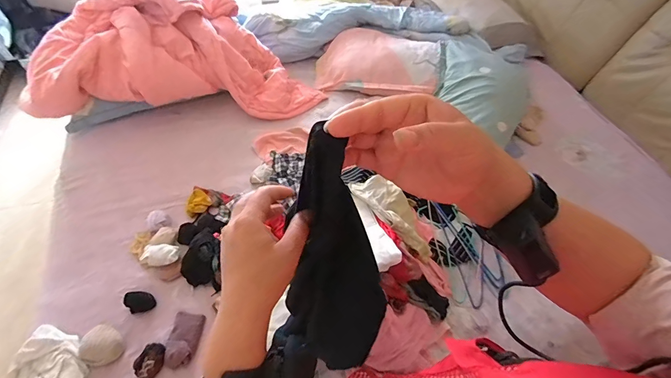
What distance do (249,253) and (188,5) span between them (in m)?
1.198

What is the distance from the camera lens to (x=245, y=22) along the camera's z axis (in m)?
1.556

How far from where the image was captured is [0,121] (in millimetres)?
1881

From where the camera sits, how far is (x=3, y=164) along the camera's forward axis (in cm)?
164.2

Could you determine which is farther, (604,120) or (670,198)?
(604,120)

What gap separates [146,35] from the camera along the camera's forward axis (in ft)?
3.967

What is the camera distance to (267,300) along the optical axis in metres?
0.315

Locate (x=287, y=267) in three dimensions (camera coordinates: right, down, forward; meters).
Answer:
(-0.046, 0.074, 0.329)

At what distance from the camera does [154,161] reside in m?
1.274

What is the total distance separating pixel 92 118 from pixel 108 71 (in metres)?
0.189

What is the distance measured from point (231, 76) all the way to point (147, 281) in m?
0.763

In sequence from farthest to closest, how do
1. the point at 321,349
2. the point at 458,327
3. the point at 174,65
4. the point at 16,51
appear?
1. the point at 16,51
2. the point at 174,65
3. the point at 458,327
4. the point at 321,349

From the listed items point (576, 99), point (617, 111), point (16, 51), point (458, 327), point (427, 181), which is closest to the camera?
point (427, 181)

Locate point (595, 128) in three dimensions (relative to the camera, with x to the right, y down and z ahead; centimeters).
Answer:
(107.9, -25.1, 144.5)

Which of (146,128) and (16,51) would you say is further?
(16,51)

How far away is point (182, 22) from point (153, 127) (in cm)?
39.8

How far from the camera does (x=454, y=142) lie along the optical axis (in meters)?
0.245

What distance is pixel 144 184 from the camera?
48.37 inches

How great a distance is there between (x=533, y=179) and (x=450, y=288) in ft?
2.547

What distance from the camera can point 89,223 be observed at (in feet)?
3.591

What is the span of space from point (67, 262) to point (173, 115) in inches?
24.72

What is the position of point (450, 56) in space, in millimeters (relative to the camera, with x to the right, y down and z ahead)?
(470, -541, 1420)
